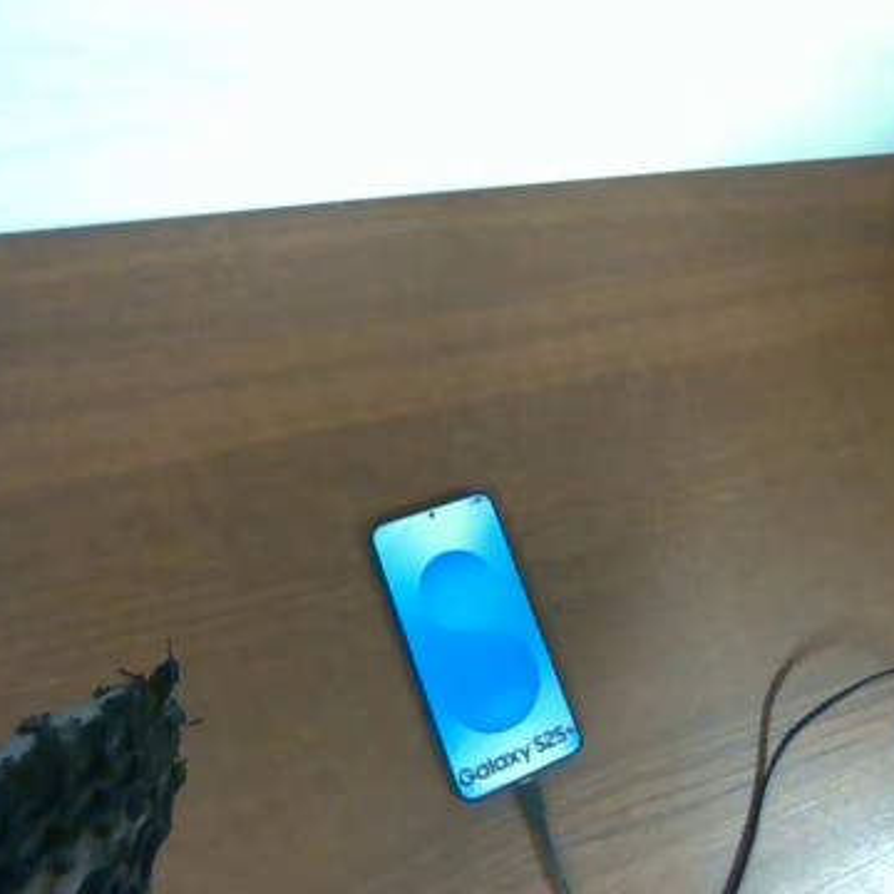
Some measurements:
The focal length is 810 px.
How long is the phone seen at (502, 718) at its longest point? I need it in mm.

That's around 157 mm.

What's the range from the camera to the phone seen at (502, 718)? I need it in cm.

44.2 cm or so.

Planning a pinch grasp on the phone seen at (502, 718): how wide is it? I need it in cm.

Close to 7.2 cm.

